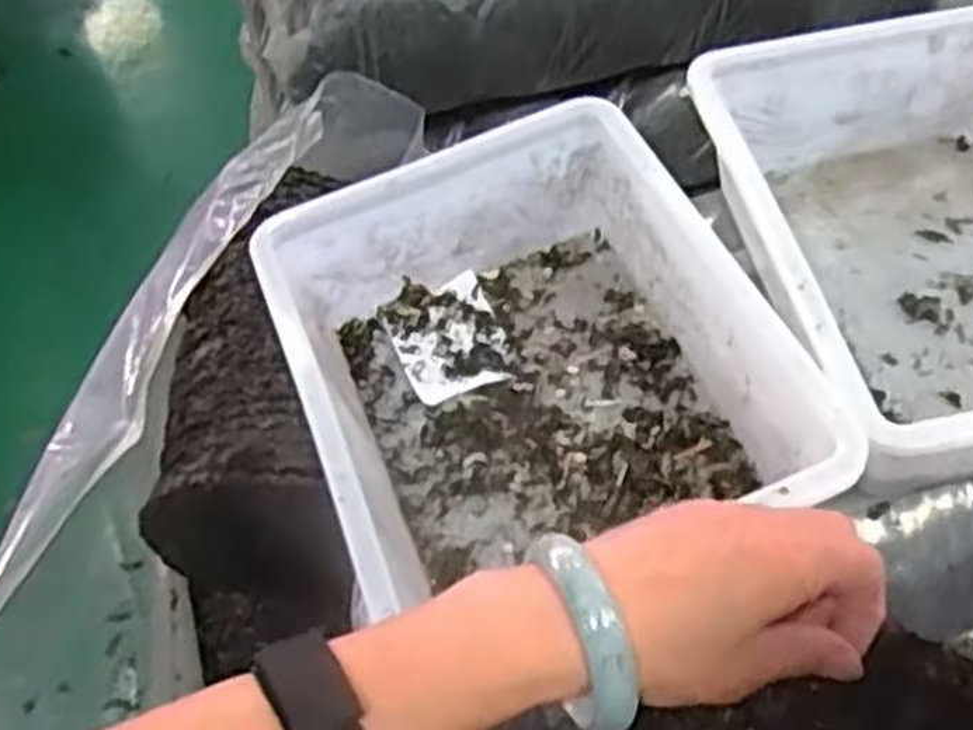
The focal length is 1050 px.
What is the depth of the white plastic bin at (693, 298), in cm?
69.6
